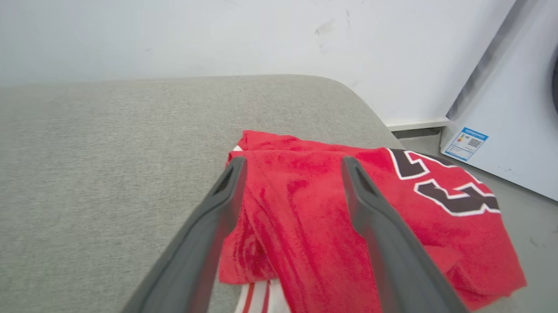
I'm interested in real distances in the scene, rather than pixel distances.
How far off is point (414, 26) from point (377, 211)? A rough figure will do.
Roughly 25 inches
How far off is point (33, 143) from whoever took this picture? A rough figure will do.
Roughly 9 inches
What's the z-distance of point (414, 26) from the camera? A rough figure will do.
Roughly 21 inches
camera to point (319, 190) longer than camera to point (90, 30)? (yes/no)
No
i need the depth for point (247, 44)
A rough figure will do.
Roughly 20 inches
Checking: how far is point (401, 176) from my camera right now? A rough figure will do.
Roughly 8 inches
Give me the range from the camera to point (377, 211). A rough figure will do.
Roughly 3 inches
